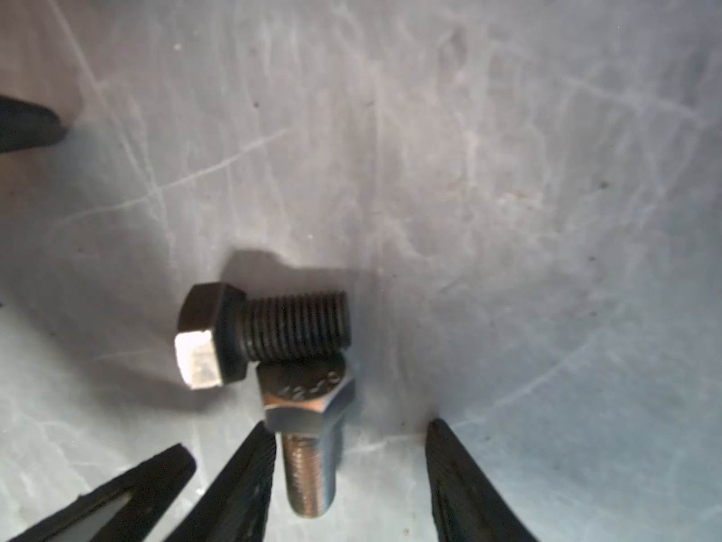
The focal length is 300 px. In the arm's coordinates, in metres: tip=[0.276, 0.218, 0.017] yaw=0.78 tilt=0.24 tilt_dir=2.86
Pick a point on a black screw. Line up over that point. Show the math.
Black screw: at (264, 329)
Where the gripper would land: (348, 424)
Offset right in the image ≈ -0.019 m
Offset up in the image ≈ 0.039 m
Image right, in the arm's axes = (cos(yaw), sin(yaw)) = (cos(0.78), sin(0.78)) = (0.711, 0.703)
Image up, in the arm's axes = (-sin(yaw), cos(yaw)) = (-0.703, 0.711)
Move = offset right × image right + offset up × image up = -0.019 × (0.711, 0.703) + 0.039 × (-0.703, 0.711) = (-0.041, 0.014) m
Goal = tip + move = (0.276, 0.218) + (-0.041, 0.014) = (0.235, 0.232) m
Length of the move = √((-0.041)² + 0.014²) = 0.043 m
Lined up before the move (within 0.02 m)? 0.043 ≥ 0.02, so no
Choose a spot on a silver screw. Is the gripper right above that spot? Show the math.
Silver screw: at (308, 422)
Where the gripper would land: (348, 424)
Offset right in the image ≈ -0.007 m
Offset up in the image ≈ 0.020 m
Image right, in the arm's axes = (cos(yaw), sin(yaw)) = (cos(0.78), sin(0.78)) = (0.711, 0.703)
Image up, in the arm's axes = (-sin(yaw), cos(yaw)) = (-0.703, 0.711)
Move = offset right × image right + offset up × image up = -0.007 × (0.711, 0.703) + 0.020 × (-0.703, 0.711) = (-0.019, 0.009) m
Goal = tip + move = (0.276, 0.218) + (-0.019, 0.009) = (0.257, 0.227) m
Length of the move = √((-0.019)² + 0.009²) = 0.021 m
Lined up (within 0.02 m)? 0.021 ≥ 0.02, so no
